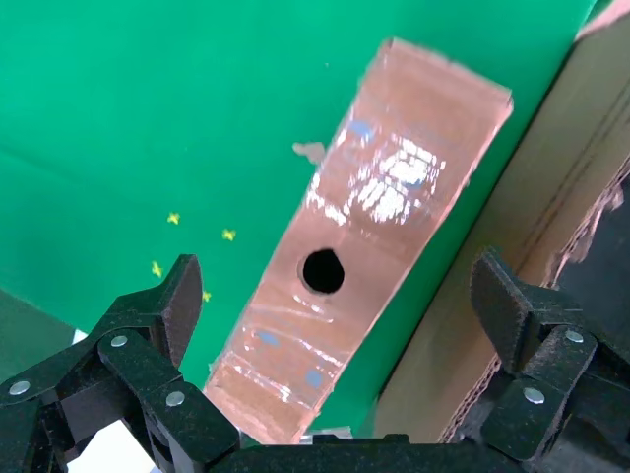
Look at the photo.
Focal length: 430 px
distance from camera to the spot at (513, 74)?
The depth is 31.9 centimetres.
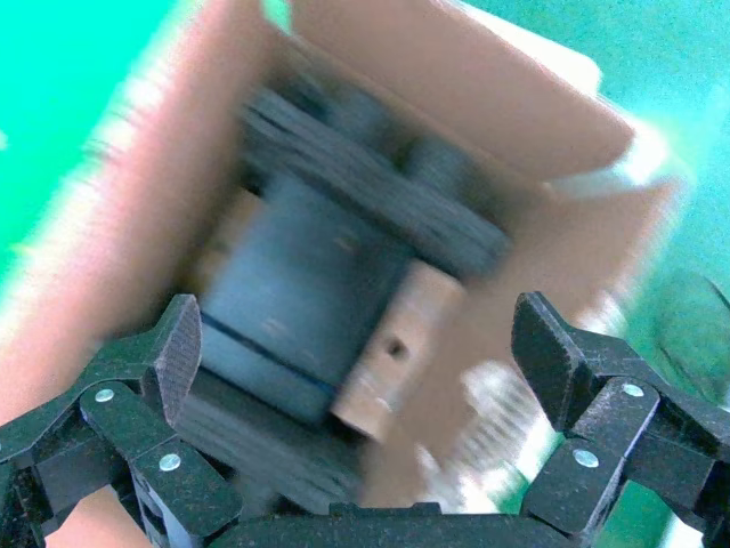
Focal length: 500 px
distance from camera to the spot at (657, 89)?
The depth is 44.3 centimetres.
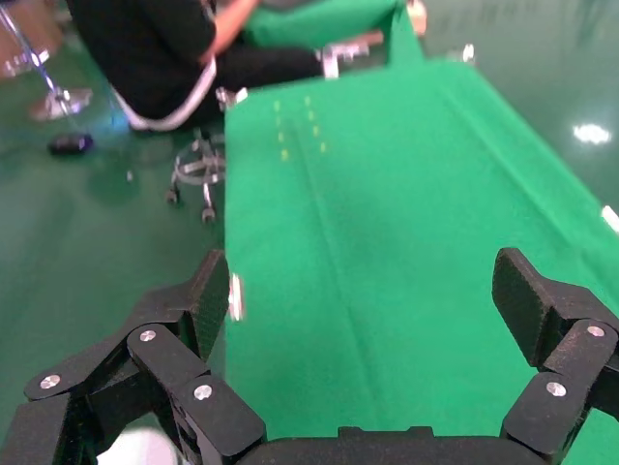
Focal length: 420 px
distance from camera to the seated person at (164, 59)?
The depth is 120.8 centimetres.
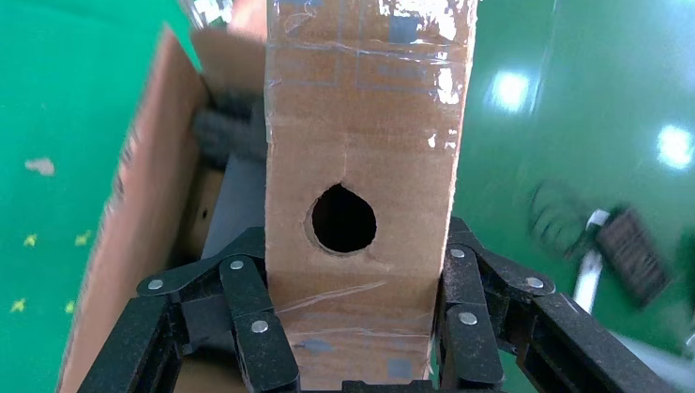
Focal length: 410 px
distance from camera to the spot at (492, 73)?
The depth is 57.7 centimetres.
